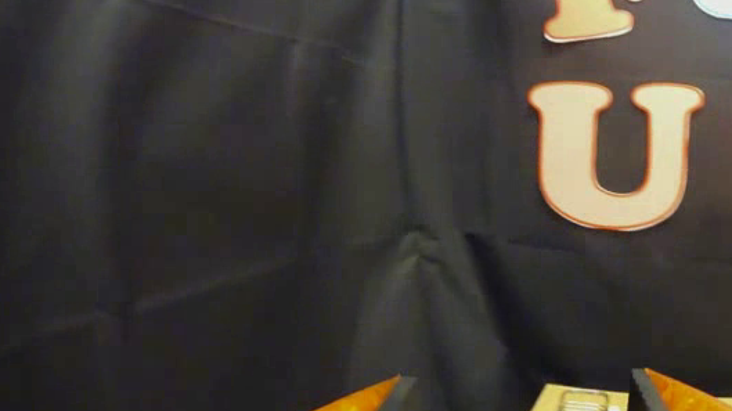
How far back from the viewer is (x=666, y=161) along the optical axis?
0.628m

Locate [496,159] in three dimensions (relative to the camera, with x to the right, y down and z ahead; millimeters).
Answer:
(258, -104, 849)

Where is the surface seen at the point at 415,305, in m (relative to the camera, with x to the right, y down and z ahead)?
(0.096, 0.237, 0.905)

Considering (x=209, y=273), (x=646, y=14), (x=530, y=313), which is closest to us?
(x=209, y=273)

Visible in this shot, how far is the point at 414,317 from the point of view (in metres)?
0.895

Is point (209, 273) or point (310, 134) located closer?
point (209, 273)

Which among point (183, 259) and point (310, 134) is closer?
point (183, 259)

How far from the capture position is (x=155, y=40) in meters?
0.451

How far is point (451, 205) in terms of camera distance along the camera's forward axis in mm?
901

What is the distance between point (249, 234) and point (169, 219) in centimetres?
13.0

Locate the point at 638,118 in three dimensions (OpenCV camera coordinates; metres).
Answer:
(0.471, -0.177, 0.654)

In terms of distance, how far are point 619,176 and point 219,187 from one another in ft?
2.137

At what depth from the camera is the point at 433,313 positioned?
93.7cm

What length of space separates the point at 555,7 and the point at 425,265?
0.662 metres

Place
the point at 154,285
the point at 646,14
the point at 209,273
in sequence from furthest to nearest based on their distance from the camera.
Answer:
the point at 646,14 > the point at 209,273 > the point at 154,285

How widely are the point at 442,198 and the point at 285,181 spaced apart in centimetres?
37.5

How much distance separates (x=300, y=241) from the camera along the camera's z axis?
677 millimetres

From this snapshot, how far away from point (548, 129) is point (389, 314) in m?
0.513

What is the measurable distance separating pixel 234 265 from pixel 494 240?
1.730ft

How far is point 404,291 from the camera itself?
0.885 metres

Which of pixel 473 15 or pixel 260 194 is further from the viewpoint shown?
pixel 473 15

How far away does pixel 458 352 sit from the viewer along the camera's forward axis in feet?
3.058

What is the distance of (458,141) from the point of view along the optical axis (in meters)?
0.885
